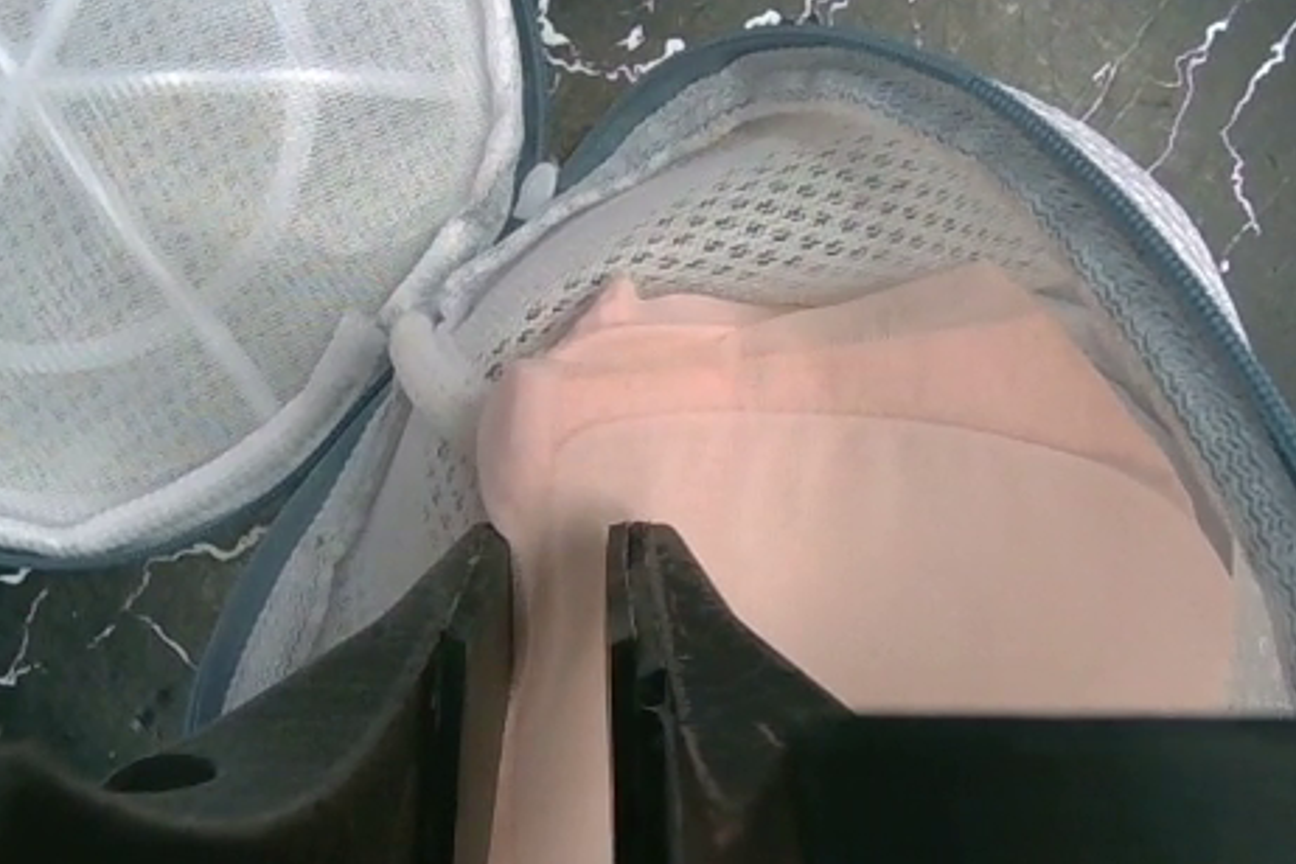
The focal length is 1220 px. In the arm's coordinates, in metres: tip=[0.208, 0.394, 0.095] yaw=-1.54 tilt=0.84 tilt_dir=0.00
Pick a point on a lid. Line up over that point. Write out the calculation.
Lid: pixel (40, 85)
Where the gripper would land: (552, 484)
Gap right in the picture: about -0.083 m
Gap up in the picture: about 0.068 m
Picture right, in the arm's axes = (cos(yaw), sin(yaw)) = (cos(-1.54), sin(-1.54)) = (0.031, -1.000)
Picture up, in the arm's axes = (-sin(yaw), cos(yaw)) = (1.000, 0.031)
Move = gap right * picture right + gap up * picture up = -0.083 * (0.031, -1.000) + 0.068 * (1.000, 0.031) = (0.065, 0.085) m
Goal = tip + move = (0.208, 0.394) + (0.065, 0.085) = (0.273, 0.479) m
Length of the move = sqrt(0.065^2 + 0.085^2) = 0.107 m
Lined up to begin with (within 0.02 m)? 0.107 >= 0.02, so no
